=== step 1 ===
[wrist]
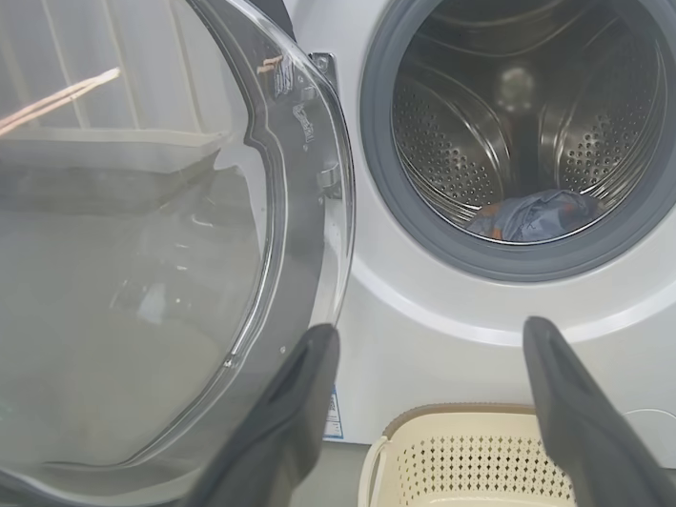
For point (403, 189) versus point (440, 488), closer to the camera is point (403, 189).
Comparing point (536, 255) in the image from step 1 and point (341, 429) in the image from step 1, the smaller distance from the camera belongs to point (536, 255) in the image from step 1.
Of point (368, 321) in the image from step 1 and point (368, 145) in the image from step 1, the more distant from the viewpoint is point (368, 321) in the image from step 1.
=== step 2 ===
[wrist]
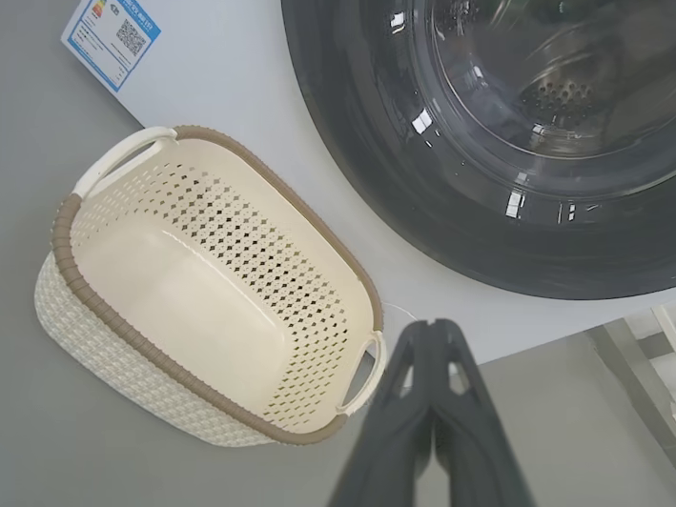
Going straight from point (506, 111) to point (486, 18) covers 8.2 centimetres.
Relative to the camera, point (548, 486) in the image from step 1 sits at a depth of 52.6 centimetres.
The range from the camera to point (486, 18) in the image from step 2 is 38.5 centimetres.
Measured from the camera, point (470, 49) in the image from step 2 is 40.1 centimetres away.
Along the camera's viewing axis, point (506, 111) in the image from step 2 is 41.2 centimetres out.
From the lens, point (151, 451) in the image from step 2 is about 44.4 centimetres away.
